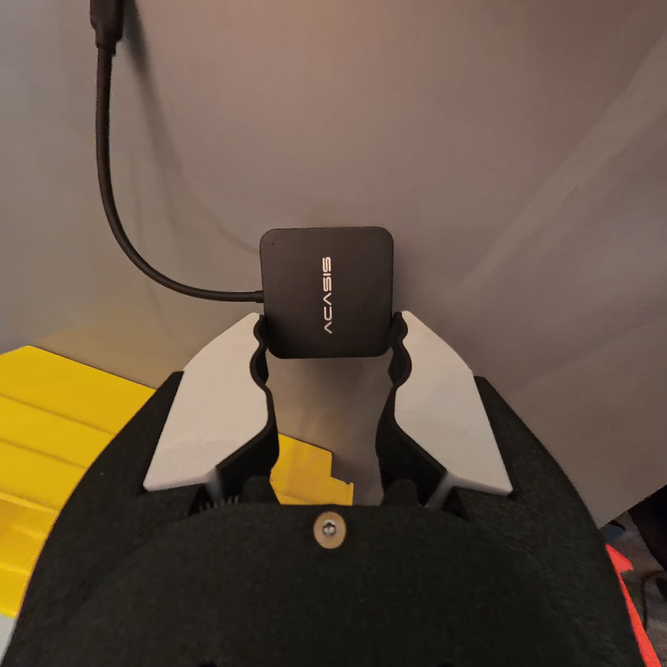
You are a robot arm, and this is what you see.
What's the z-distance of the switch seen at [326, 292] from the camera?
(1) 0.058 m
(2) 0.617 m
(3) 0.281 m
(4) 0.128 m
(4) 0.128 m
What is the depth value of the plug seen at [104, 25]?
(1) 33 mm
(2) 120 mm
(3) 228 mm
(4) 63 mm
(2) 120 mm
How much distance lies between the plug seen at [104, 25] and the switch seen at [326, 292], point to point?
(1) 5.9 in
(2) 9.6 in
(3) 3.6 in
(1) 5.9 in
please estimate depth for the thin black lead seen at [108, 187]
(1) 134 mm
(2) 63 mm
(1) 134 mm
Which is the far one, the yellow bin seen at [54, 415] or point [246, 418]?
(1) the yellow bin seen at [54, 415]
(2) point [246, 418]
(1) the yellow bin seen at [54, 415]
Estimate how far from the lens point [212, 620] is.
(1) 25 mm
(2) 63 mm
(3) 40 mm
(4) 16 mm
(3) 40 mm
